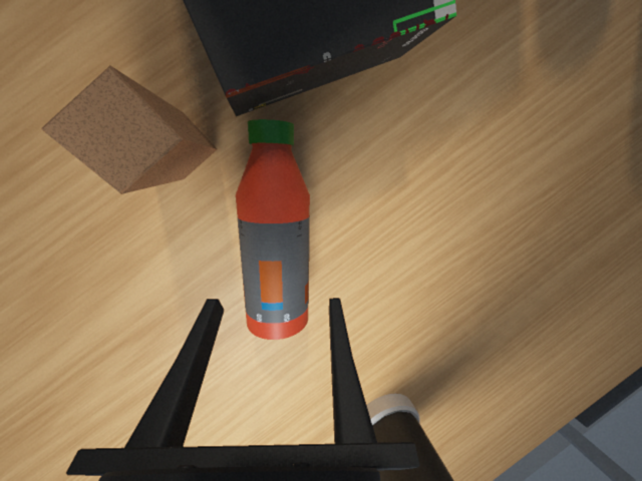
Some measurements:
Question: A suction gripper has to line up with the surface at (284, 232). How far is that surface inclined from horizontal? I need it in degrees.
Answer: Around 11°

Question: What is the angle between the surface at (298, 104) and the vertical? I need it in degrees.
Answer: Around 90°

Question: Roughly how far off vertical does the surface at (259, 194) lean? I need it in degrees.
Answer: Around 58°

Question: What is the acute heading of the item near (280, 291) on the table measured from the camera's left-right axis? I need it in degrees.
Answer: Around 88°

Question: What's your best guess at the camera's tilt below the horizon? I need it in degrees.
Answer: Around 67°

